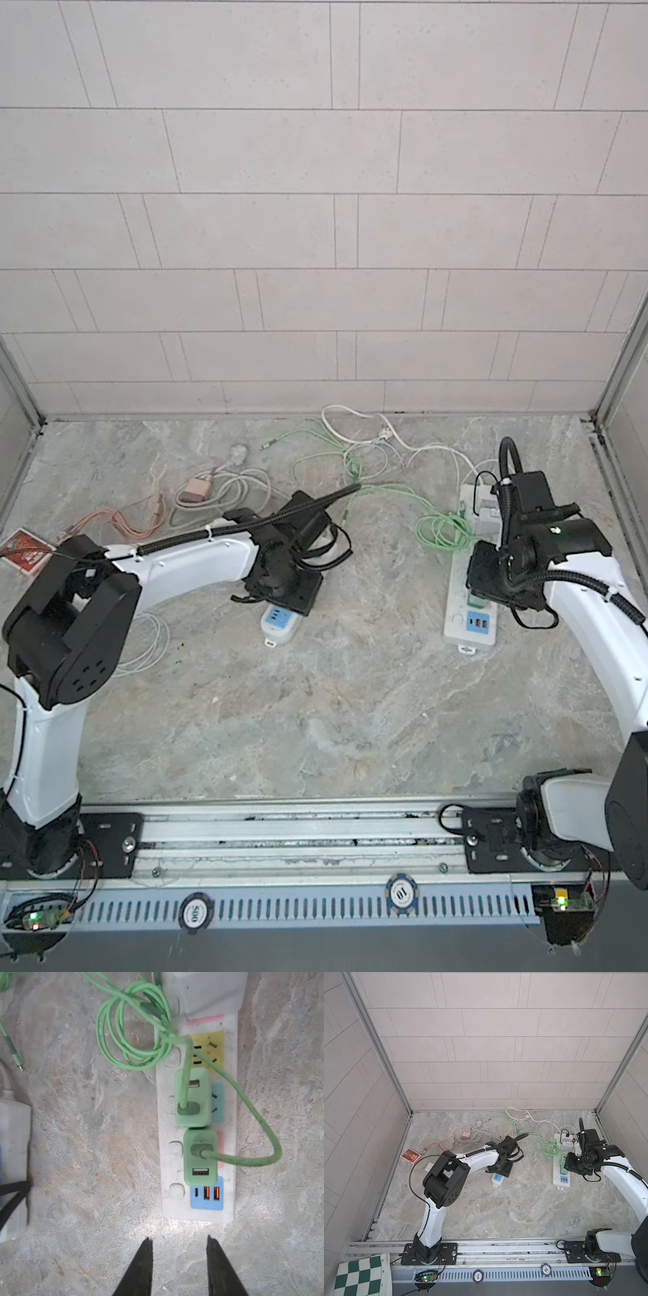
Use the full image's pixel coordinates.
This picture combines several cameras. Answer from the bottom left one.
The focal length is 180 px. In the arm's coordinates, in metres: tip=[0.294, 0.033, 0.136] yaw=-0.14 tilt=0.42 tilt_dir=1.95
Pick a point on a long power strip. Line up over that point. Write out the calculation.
Long power strip: at (199, 1215)
Spot straight below the gripper: (202, 1185)
Gap right in the image ~ -0.003 m
Gap up in the image ~ -0.031 m
Image right, in the arm's axes = (cos(yaw), sin(yaw)) = (cos(-0.14), sin(-0.14)) = (0.990, -0.140)
Image up, in the arm's axes = (-sin(yaw), cos(yaw)) = (0.140, 0.990)
Move = gap right * image right + gap up * image up = -0.003 * (0.990, -0.140) + (-0.031) * (0.140, 0.990) = (-0.007, -0.030) m
New position = tip + move = (0.294, 0.033) + (-0.007, -0.030) = (0.287, 0.003) m
Distance to move = sqrt((-0.007)**2 + (-0.030)**2) = 0.031 m
Lined up before the move (within 0.02 m)? 0.031 >= 0.02, so no
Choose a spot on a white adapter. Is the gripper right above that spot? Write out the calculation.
White adapter: at (204, 991)
Spot straight below the gripper: (202, 1185)
Gap right in the image ~ 0.004 m
Gap up in the image ~ 0.152 m
Image right, in the arm's axes = (cos(yaw), sin(yaw)) = (cos(-0.14), sin(-0.14)) = (0.990, -0.140)
Image up, in the arm's axes = (-sin(yaw), cos(yaw)) = (0.140, 0.990)
Move = gap right * image right + gap up * image up = 0.004 * (0.990, -0.140) + 0.152 * (0.140, 0.990) = (0.025, 0.150) m
New position = tip + move = (0.294, 0.033) + (0.025, 0.150) = (0.319, 0.183) m
Distance to move = sqrt(0.025**2 + 0.150**2) = 0.152 m
Lined up (within 0.02 m)? 0.152 >= 0.02, so no
